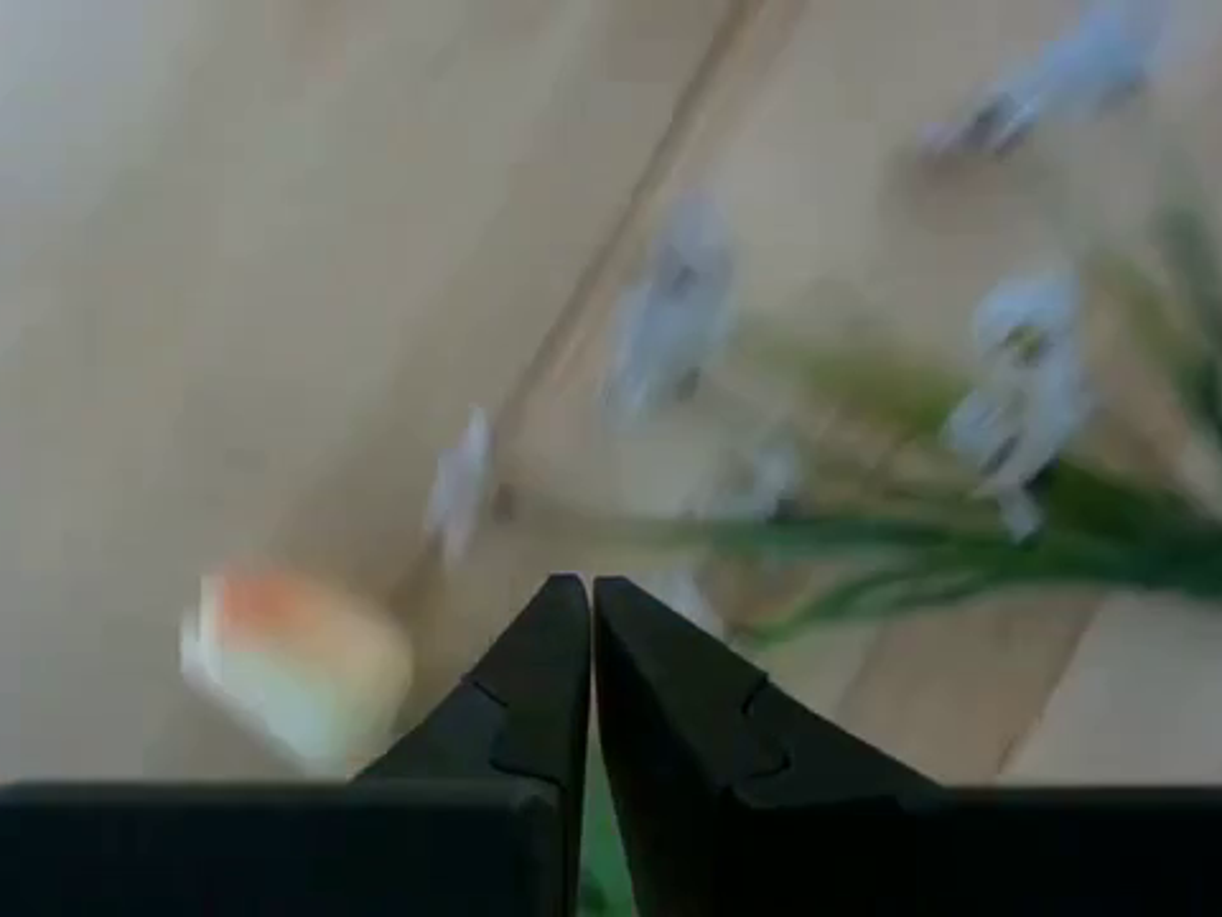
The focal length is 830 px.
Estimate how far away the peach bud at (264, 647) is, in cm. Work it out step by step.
True size ≈ 4.6 cm
Edges: (191, 611), (396, 713)
Size in pixels = √((396 - 191)² + (713 - 611)²) = 229 px
Distance from the camera = focal length · true size / size in pixels = 830 · 4.6 / 229 = 16.7 cm
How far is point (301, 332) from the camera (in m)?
0.197
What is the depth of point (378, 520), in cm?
19.4
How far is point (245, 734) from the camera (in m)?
0.188
